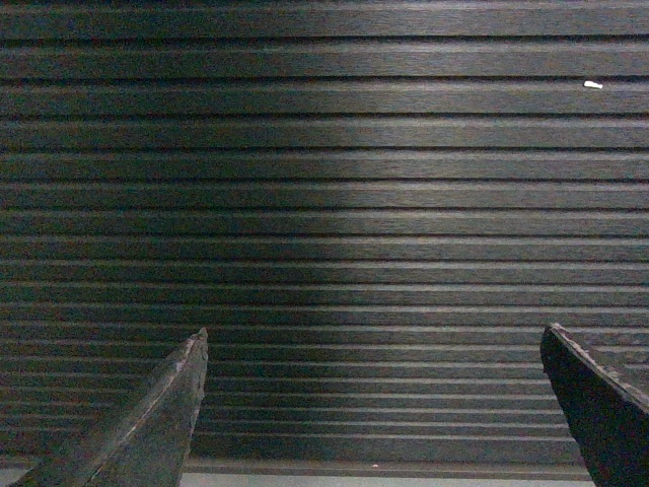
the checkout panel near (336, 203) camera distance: 302 millimetres
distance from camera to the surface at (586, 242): 314 millimetres
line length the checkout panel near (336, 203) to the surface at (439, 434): 275 millimetres
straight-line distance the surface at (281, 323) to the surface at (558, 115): 262 millimetres
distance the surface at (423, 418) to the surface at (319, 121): 306 millimetres
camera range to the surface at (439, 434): 421 millimetres
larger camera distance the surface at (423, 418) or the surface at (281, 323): The surface at (423, 418)
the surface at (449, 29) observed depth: 248 millimetres
